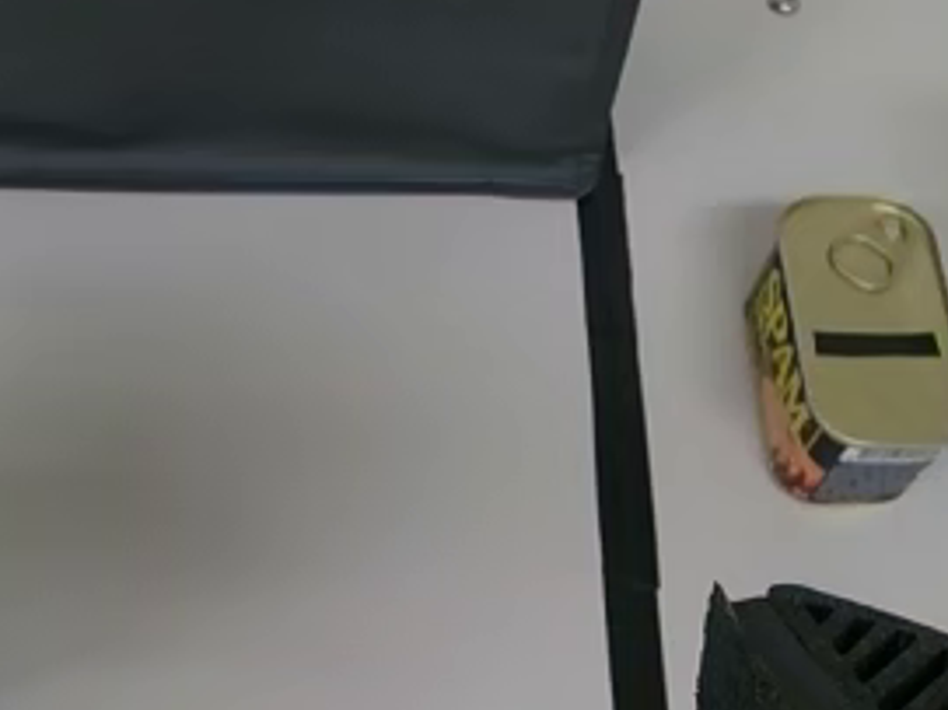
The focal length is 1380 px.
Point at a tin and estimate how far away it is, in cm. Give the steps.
Pixel: (858, 348)
Endpoints: (839, 199), (880, 500)
Size in the image = √((880 − 839)² + (500 − 199)²) = 304 px
Real size ≈ 10.9 cm
Distance from the camera = focal length × real size / size in the image = 1380 × 10.9 / 304 = 49.5 cm
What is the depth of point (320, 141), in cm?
53.2
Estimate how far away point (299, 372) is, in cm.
51.1
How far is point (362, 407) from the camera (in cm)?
50.5
